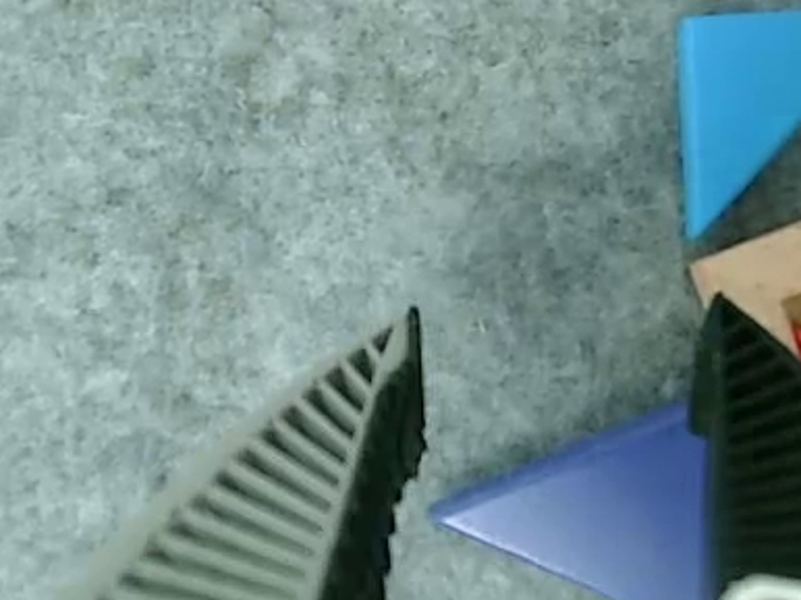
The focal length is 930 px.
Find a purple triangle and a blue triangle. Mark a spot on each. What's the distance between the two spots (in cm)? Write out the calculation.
Purple triangle: pixel (596, 517), depth: about 14.5 cm
Blue triangle: pixel (758, 90), depth: about 14.3 cm
Offset in the image plane: about 7.0 cm
Depth offset = 14.5 - 14.3 = 0.2 cm
Distance = sqrt(offset in the image plane^2 + depth offset^2) = sqrt(7.0^2 + 0.2^2) = 7.0 cm
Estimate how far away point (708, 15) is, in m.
0.145
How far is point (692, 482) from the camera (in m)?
0.144
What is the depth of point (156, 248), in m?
0.163
